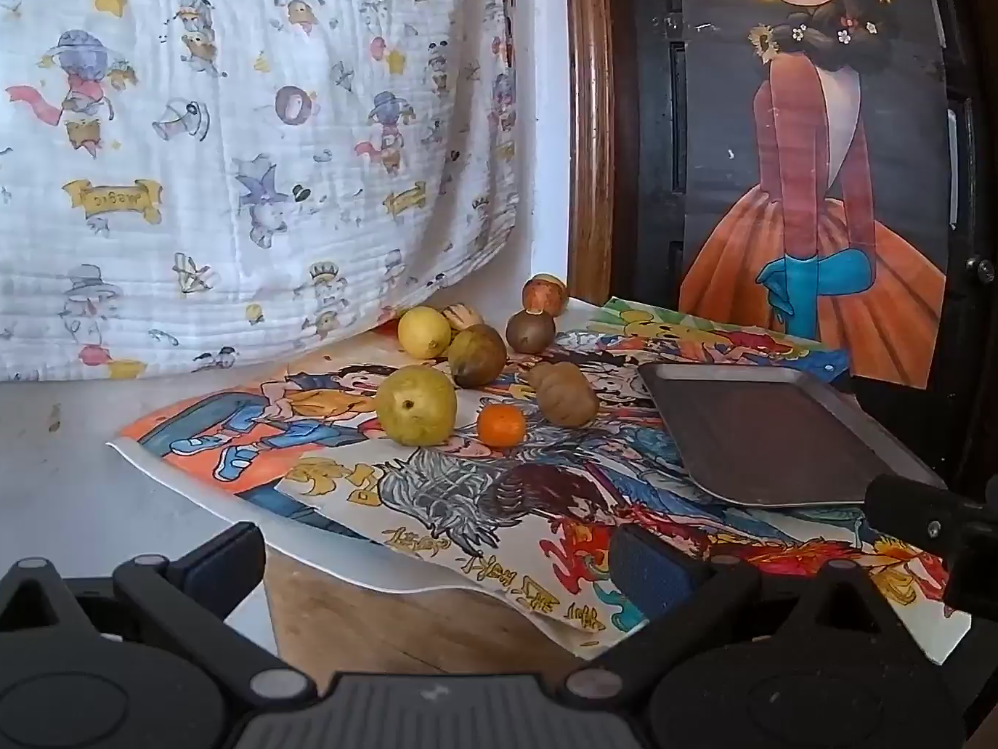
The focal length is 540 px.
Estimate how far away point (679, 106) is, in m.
0.879
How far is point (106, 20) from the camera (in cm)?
23.8
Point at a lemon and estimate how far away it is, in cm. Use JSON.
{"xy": [424, 332], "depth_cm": 54.5}
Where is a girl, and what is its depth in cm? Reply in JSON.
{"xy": [817, 147], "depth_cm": 76.2}
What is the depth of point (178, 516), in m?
0.398
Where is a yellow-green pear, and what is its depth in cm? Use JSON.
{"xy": [416, 405], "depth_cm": 32.7}
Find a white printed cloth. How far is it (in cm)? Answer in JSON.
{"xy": [178, 110], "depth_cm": 30.6}
